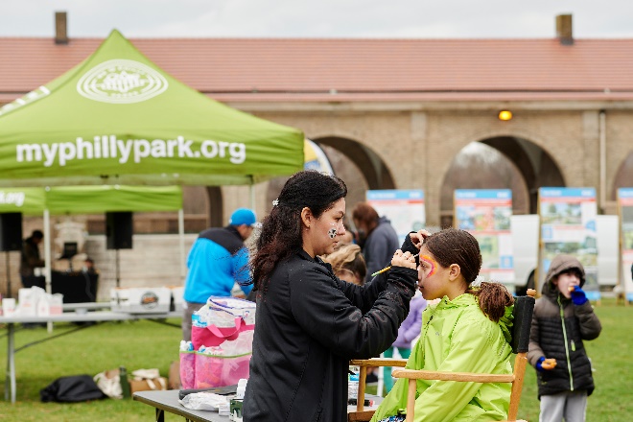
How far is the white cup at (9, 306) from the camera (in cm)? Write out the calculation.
Opposite edges: (8, 298), (8, 316)
Real size ~ 19.2 cm
Apparent size = 316 - 298 = 18 px
Focal length ~ 1010 px
Distance from the camera = focal length * real size / apparent size = 1010 * 19.2 / 18 = 1077.3 cm
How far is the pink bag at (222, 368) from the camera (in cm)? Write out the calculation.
Opposite edges: (194, 370), (248, 371)
Real size ~ 27.8 cm
Apparent size = sqrt((248 - 194)**2 + (371 - 370)**2) = 54 px
Distance from the camera = focal length * real size / apparent size = 1010 * 27.8 / 54 = 520.0 cm
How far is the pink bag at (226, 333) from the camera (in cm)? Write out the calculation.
Opposite edges: (192, 339), (254, 326)
Real size ~ 32.4 cm
Apparent size = sqrt((254 - 192)**2 + (339 - 326)**2) = 63 px
Distance from the camera = focal length * real size / apparent size = 1010 * 32.4 / 63 = 519.4 cm
